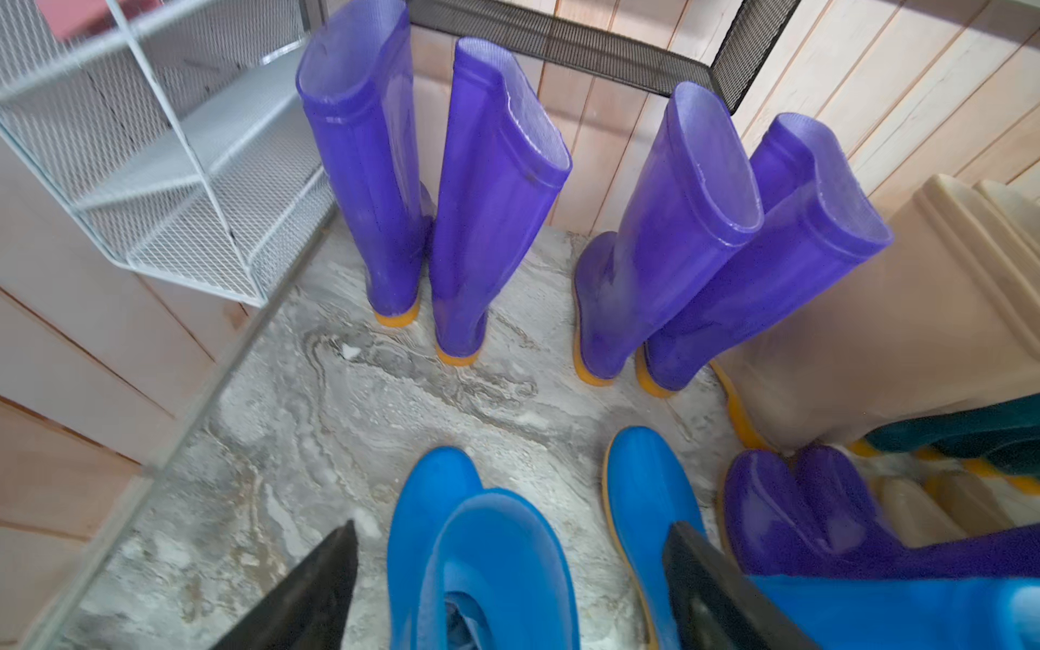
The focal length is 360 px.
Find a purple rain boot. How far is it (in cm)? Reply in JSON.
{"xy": [691, 220], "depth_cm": 24.3}
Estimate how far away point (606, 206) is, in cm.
59.1
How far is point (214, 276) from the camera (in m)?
0.292
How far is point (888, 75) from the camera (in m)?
0.416
